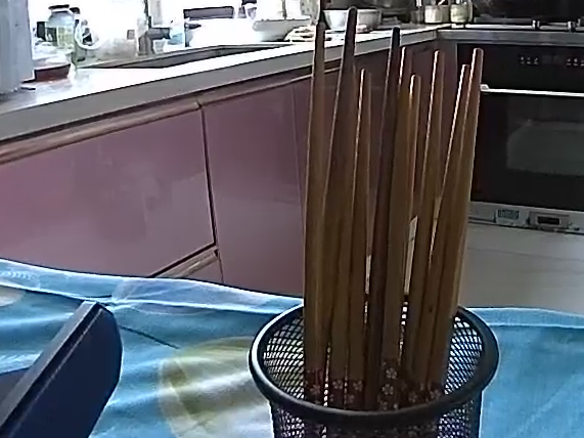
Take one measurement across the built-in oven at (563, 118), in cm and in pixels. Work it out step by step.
True size ≈ 77.1 cm
Opposite edges: (559, 230), (567, 31)
Size in the image = √((567 - 559)² + (230 - 31)²) = 199 px
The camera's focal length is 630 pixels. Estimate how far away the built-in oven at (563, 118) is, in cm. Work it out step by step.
Distance = focal length · true size / size in the image = 630 · 77.1 / 199 = 244.1 cm
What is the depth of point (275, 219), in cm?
151.5
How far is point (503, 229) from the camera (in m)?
2.439
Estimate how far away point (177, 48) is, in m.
1.790
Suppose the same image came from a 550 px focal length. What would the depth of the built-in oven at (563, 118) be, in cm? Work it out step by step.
Distance = focal length · true size / size in the image = 550 · 77.1 / 199 = 213.1 cm
